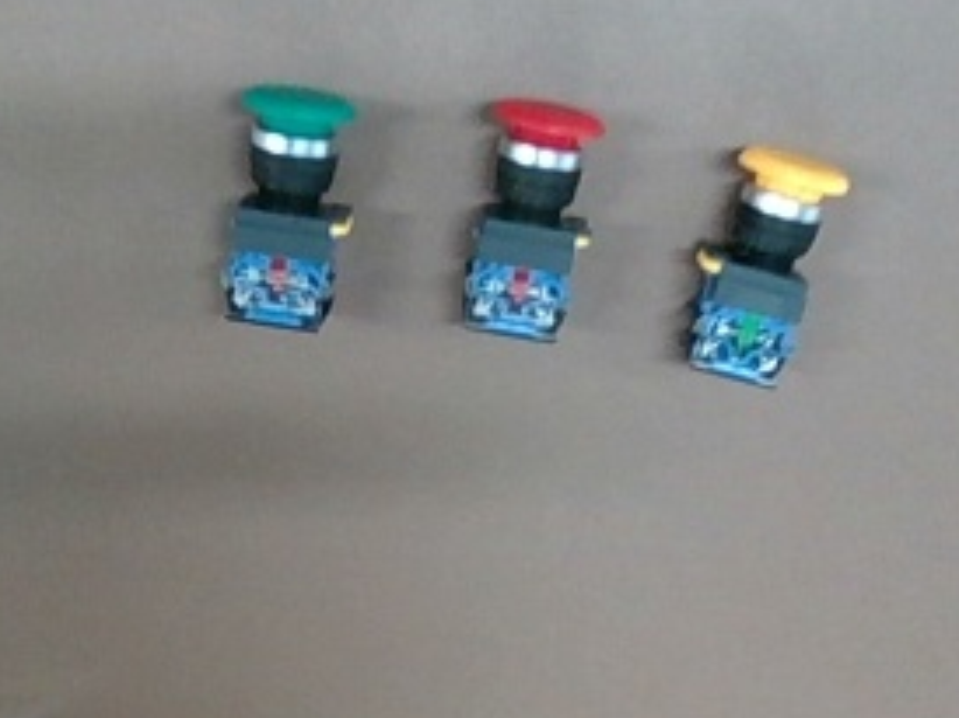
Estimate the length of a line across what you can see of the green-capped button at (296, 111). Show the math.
Physical size ≈ 3.7 cm
Edges: (242, 102), (352, 121)
Size in pixels = √((352 - 242)² + (121 - 102)²) = 112 px
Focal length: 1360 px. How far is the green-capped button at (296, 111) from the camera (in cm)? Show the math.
Depth = focal length · physical size / size in pixels = 1360 · 3.7 / 112 = 44.9 cm
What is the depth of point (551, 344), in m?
0.50
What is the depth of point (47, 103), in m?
0.46
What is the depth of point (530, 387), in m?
0.51
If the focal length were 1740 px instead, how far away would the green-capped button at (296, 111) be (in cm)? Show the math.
Depth = focal length · physical size / size in pixels = 1740 · 3.7 / 112 = 57.5 cm
